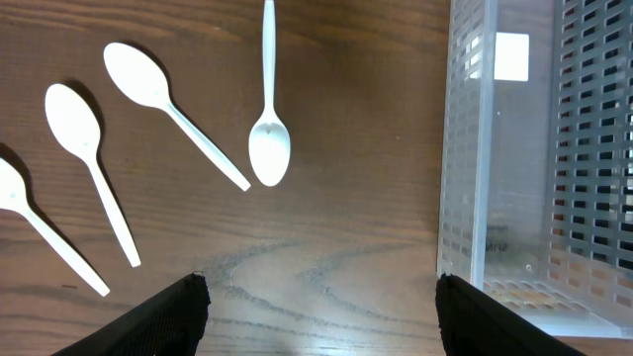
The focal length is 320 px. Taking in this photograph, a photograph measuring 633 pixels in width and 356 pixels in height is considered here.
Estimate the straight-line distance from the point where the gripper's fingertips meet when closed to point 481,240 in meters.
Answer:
0.17

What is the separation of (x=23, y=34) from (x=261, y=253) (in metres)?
0.29

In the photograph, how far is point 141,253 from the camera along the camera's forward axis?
0.947ft

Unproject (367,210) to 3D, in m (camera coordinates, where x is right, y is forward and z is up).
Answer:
(0.045, 0.300, -0.029)

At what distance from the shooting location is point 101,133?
11.26 inches

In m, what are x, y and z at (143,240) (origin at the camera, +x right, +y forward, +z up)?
(-0.158, 0.289, -0.056)

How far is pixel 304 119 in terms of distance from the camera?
0.972 feet

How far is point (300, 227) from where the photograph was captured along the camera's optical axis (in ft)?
0.97

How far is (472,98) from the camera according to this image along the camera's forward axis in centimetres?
24.7

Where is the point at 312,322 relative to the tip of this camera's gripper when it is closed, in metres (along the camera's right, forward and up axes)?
(-0.005, 0.202, -0.100)

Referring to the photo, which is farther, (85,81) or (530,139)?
(530,139)

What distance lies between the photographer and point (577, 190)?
277mm

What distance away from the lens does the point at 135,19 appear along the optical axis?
0.943ft

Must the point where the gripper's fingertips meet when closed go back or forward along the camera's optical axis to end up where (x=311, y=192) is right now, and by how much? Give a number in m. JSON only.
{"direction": "forward", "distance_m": 0.202}

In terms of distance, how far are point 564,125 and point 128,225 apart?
0.41 meters

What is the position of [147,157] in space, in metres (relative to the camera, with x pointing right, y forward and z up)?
(-0.154, 0.288, 0.019)

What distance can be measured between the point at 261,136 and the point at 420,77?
159 millimetres

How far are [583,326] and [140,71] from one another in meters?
0.39

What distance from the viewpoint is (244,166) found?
0.963 feet

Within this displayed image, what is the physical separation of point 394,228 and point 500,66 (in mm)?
186

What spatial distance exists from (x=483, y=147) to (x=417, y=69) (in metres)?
0.12

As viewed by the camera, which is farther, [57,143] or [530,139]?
[530,139]

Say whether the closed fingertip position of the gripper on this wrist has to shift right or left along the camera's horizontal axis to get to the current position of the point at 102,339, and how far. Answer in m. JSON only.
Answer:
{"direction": "left", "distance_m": 0.039}

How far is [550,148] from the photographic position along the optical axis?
30.3 cm
